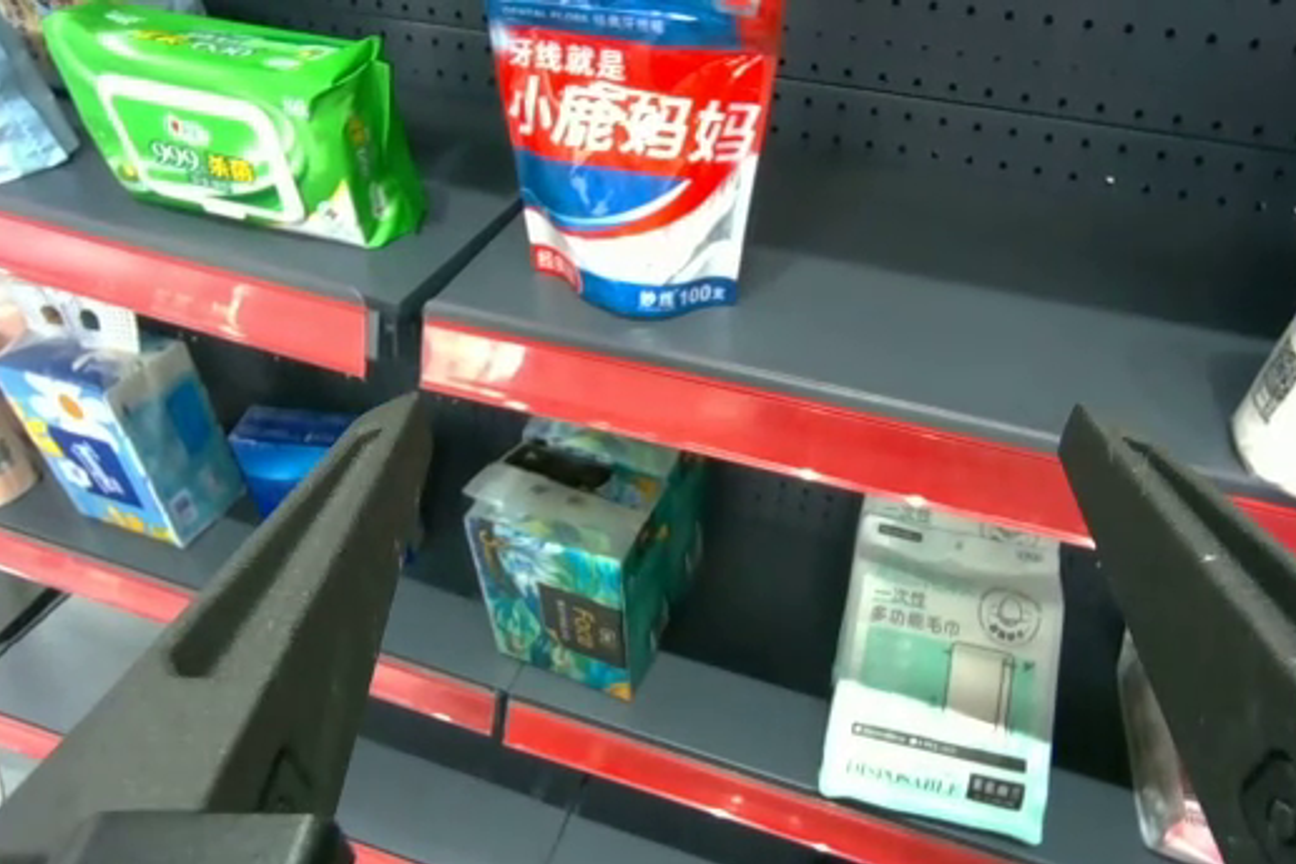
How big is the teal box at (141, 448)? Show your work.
Actual size ≈ 18.4 cm
Edge pixels: (79, 345), (195, 536)
Size in pixels = sqrt((195 - 79)^2 + (536 - 345)^2) = 223 px
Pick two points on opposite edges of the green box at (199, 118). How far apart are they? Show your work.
Actual size ≈ 18.0 cm
Edge pixels: (76, 101), (406, 147)
Size in pixels = sqrt((406 - 76)^2 + (147 - 101)^2) = 333 px
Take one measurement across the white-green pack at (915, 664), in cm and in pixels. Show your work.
Actual size ≈ 16.8 cm
Edge pixels: (840, 653), (1056, 687)
Size in pixels = sqrt((1056 - 840)^2 + (687 - 653)^2) = 219 px
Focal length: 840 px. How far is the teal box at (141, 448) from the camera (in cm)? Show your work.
Distance from the camera = focal length * actual size / size in pixels = 840 * 18.4 / 223 = 69.3 cm
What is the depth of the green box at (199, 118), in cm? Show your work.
Distance from the camera = focal length * actual size / size in pixels = 840 * 18.0 / 333 = 45.4 cm
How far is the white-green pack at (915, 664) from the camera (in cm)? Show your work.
Distance from the camera = focal length * actual size / size in pixels = 840 * 16.8 / 219 = 64.4 cm
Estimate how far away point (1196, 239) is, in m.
0.531
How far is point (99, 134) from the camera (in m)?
0.472
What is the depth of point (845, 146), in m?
0.592
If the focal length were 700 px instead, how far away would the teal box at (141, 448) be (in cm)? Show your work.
Distance from the camera = focal length * actual size / size in pixels = 700 * 18.4 / 223 = 57.8 cm
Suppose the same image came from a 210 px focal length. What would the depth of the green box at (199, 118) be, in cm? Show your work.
Distance from the camera = focal length * actual size / size in pixels = 210 * 18.0 / 333 = 11.4 cm
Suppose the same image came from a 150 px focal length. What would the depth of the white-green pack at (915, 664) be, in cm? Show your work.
Distance from the camera = focal length * actual size / size in pixels = 150 * 16.8 / 219 = 11.5 cm
